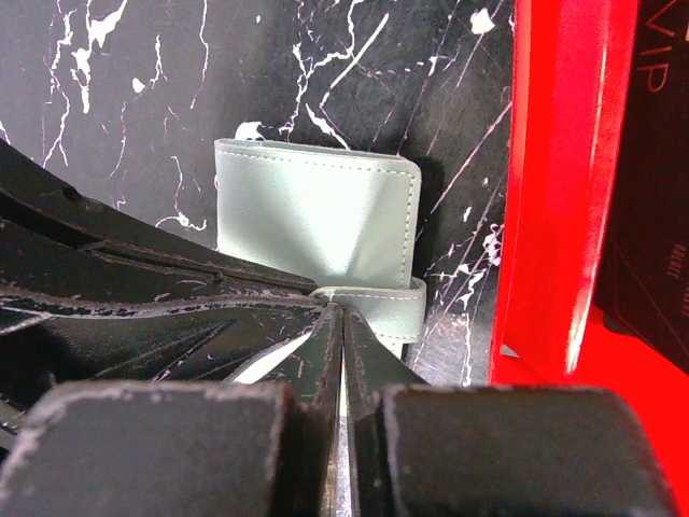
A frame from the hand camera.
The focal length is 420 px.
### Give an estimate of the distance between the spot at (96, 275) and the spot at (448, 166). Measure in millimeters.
105 millimeters.

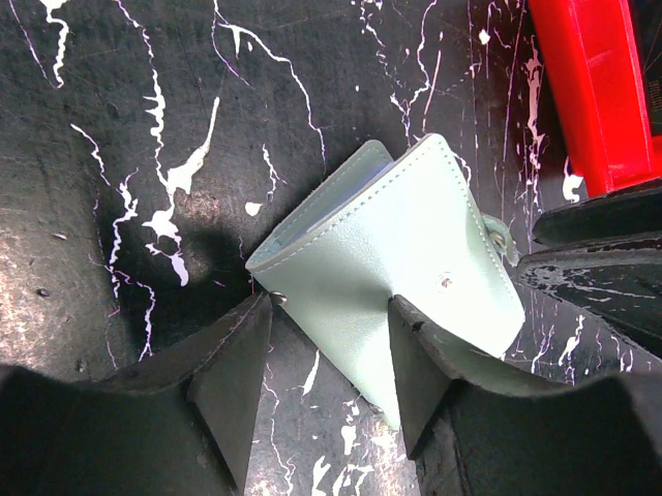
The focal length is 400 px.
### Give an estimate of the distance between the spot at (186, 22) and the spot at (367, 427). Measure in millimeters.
176 millimeters.

